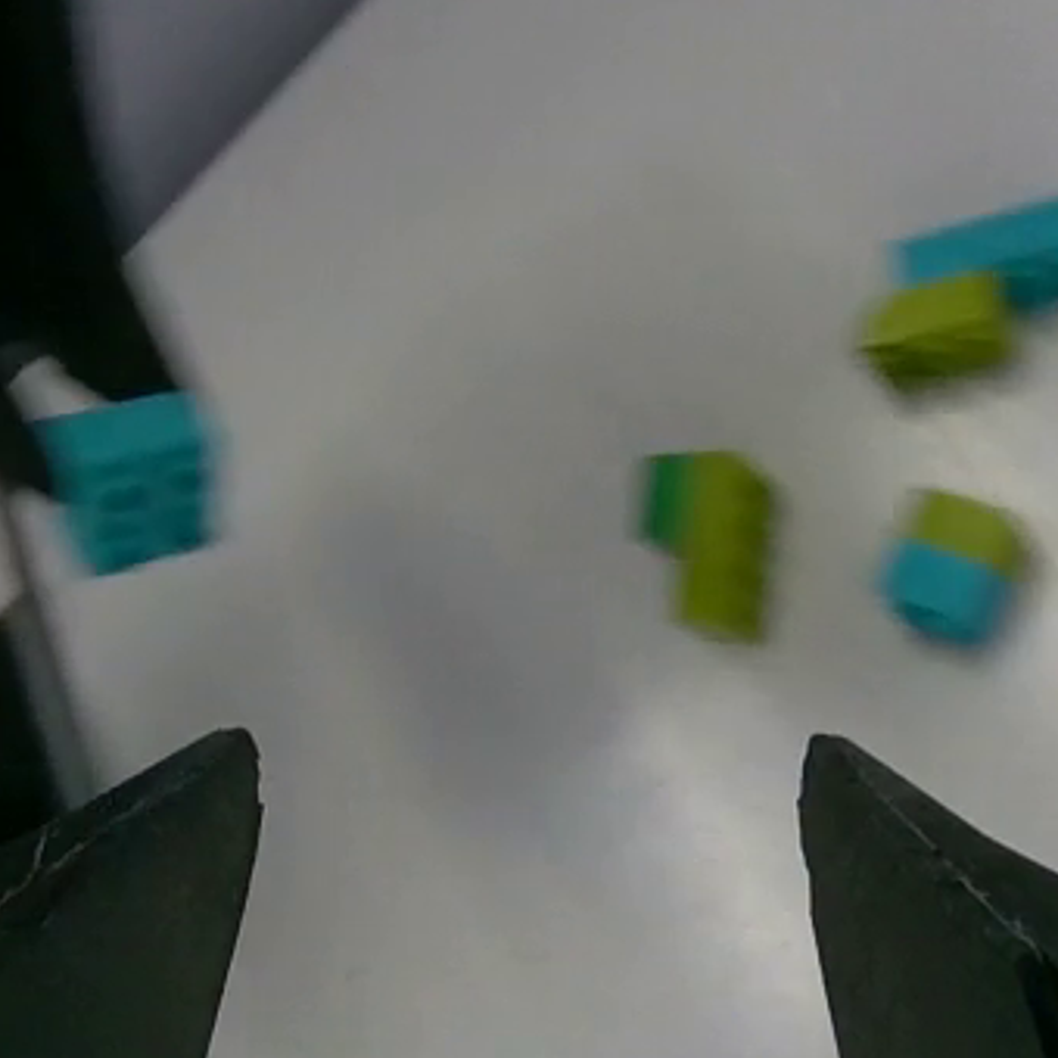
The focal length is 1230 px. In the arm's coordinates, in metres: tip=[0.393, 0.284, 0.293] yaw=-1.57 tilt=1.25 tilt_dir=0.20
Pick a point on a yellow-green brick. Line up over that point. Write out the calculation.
Yellow-green brick: pixel (726, 521)
Spot straight below the gripper: (1019, 910)
Error right in the picture ≈ -0.079 m
Error up in the picture ≈ 0.134 m
Picture right, in the arm's axes = (cos(yaw), sin(yaw)) = (cos(-1.57), sin(-1.57)) = (0.001, -1.000)
Picture up, in the arm's axes = (-sin(yaw), cos(yaw)) = (1.000, 0.001)
Move = error right × picture right + error up × picture up = -0.079 × (0.001, -1.000) + 0.134 × (1.000, 0.001) = (0.134, 0.079) m
Target = tip + move = (0.393, 0.284) + (0.134, 0.079) = (0.527, 0.363) m
Length of the move = √(0.134² + 0.079²) = 0.156 m
Lined up before the move (within 0.02 m)? 0.156 ≥ 0.02, so no
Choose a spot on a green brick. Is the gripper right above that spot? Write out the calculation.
Green brick: pixel (941, 331)
Spot straight below the gripper: (1019, 910)
Error right in the picture ≈ 0.001 m
Error up in the picture ≈ 0.186 m
Picture right, in the arm's axes = (cos(yaw), sin(yaw)) = (cos(-1.57), sin(-1.57)) = (0.001, -1.000)
Picture up, in the arm's axes = (-sin(yaw), cos(yaw)) = (1.000, 0.001)
Move = error right × picture right + error up × picture up = 0.001 × (0.001, -1.000) + 0.186 × (1.000, 0.001) = (0.186, -0.001) m
Target = tip + move = (0.393, 0.284) + (0.186, -0.001) = (0.579, 0.283) m
Length of the move = √(0.186² + (-0.001)²) = 0.186 m
Lined up (within 0.02 m)? 0.186 ≥ 0.02, so no
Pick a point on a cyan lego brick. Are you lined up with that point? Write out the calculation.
Cyan lego brick: pixel (1047, 253)
Spot straight below the gripper: (1019, 910)
Error right in the picture ≈ 0.037 m
Error up in the picture ≈ 0.204 m
Picture right, in the arm's axes = (cos(yaw), sin(yaw)) = (cos(-1.57), sin(-1.57)) = (0.001, -1.000)
Picture up, in the arm's axes = (-sin(yaw), cos(yaw)) = (1.000, 0.001)
Move = error right × picture right + error up × picture up = 0.037 × (0.001, -1.000) + 0.204 × (1.000, 0.001) = (0.204, -0.037) m
Target = tip + move = (0.393, 0.284) + (0.204, -0.037) = (0.597, 0.247) m
Length of the move = √(0.204² + (-0.037)²) = 0.207 m
Lined up (within 0.02 m)? 0.207 ≥ 0.02, so no
